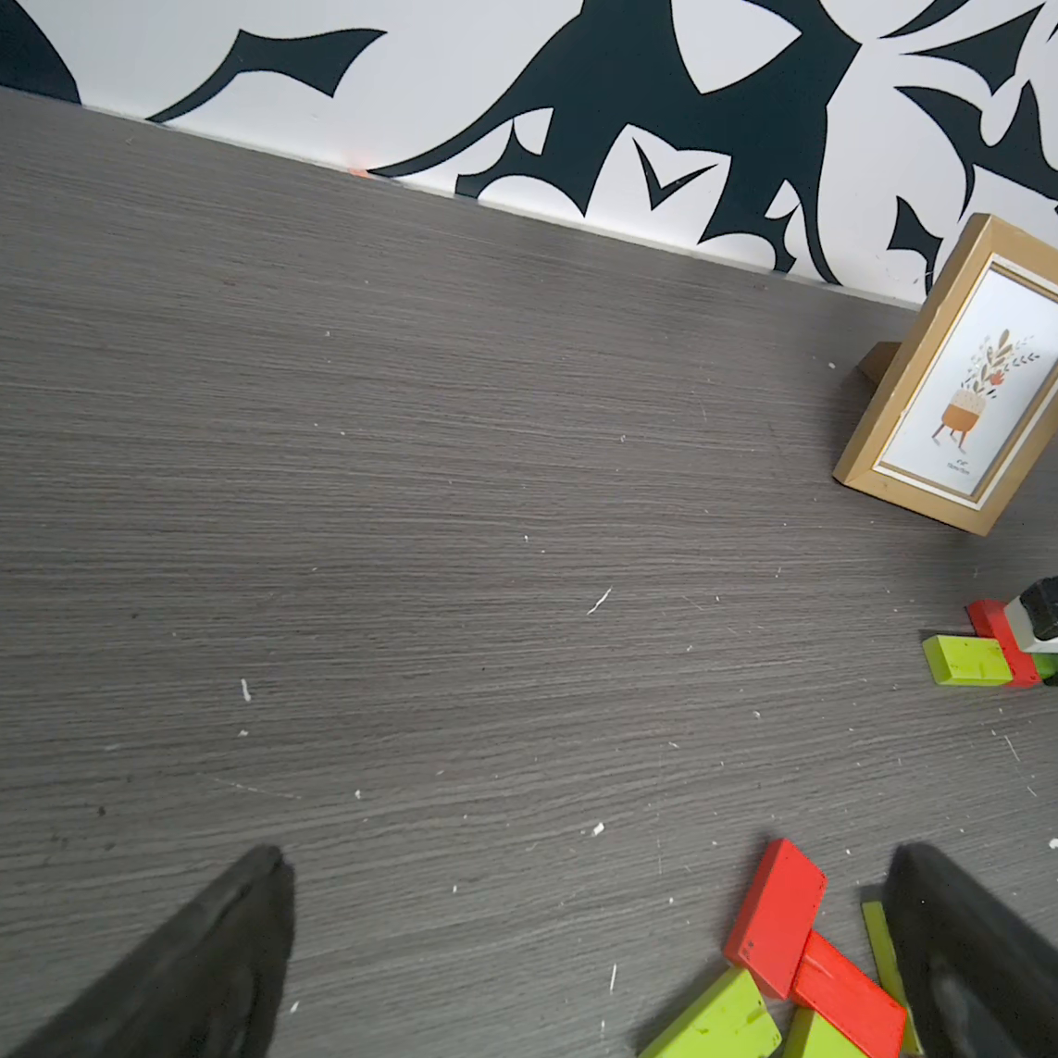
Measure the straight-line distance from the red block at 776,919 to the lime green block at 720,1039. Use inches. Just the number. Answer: 2.2
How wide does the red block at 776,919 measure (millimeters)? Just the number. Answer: 35
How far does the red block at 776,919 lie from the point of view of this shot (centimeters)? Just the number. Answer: 30.0
